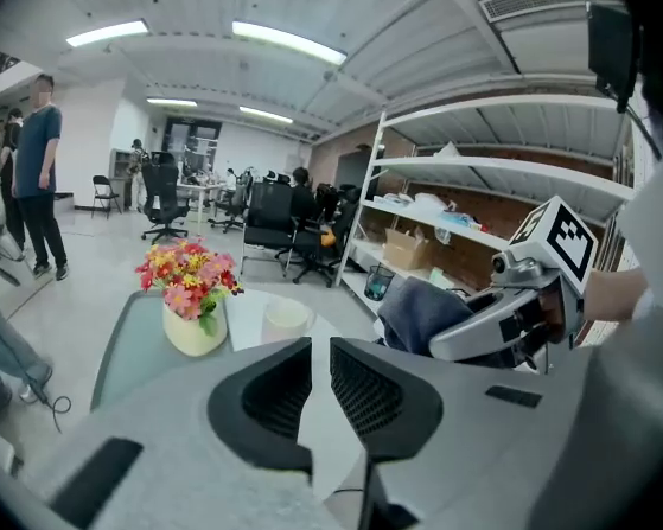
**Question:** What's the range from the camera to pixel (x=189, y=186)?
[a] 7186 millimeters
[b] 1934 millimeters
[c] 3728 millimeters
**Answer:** b

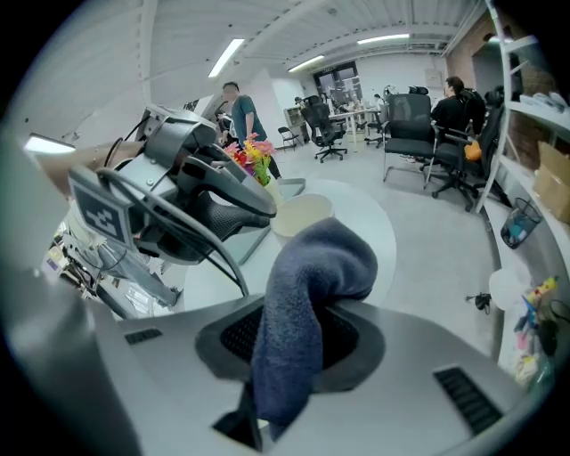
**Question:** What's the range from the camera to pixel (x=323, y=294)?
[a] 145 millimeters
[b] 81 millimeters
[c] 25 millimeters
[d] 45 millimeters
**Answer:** b

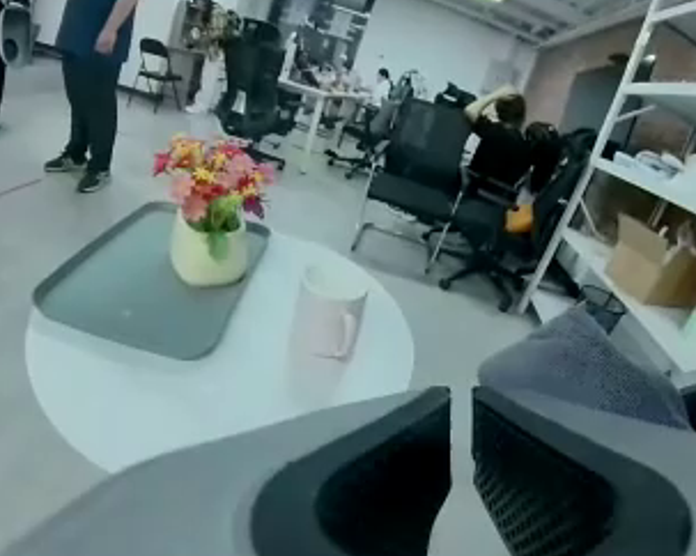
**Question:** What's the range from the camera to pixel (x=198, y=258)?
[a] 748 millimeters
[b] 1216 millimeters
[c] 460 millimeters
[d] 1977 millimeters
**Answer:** c

